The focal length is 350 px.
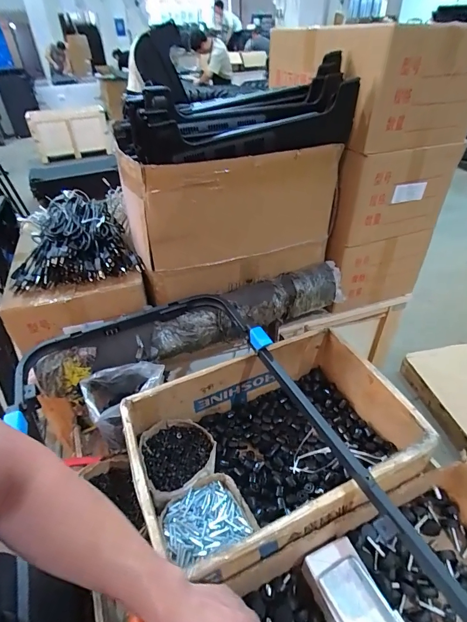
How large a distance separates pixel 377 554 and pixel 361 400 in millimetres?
300

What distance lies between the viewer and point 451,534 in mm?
656

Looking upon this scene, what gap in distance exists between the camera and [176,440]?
76.2 centimetres

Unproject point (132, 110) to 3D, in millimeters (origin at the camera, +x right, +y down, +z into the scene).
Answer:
(-207, -411, 722)

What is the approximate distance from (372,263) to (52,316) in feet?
3.056

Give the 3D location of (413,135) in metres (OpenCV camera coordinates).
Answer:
(0.468, -0.455, 0.914)

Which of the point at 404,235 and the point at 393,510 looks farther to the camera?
the point at 404,235

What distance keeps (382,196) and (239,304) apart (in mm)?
487

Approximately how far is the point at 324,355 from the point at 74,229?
0.732 meters

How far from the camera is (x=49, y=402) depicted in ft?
3.568

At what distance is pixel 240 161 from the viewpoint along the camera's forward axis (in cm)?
78.4

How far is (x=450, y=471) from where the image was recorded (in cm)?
65.0

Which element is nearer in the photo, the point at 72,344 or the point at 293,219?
the point at 72,344

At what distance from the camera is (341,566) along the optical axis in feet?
1.870

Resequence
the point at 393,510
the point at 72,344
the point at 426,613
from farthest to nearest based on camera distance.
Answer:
the point at 72,344 > the point at 426,613 > the point at 393,510

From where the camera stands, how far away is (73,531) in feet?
1.250

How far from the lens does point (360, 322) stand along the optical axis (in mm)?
1320

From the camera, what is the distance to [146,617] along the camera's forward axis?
0.391 meters

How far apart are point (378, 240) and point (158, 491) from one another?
88.6 centimetres

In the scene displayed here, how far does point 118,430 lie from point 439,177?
42.81 inches

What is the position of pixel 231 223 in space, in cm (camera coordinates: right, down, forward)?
(-0.6, -22.8, 92.3)

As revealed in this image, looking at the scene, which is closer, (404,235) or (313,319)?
(404,235)

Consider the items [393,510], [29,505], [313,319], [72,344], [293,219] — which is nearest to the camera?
[29,505]
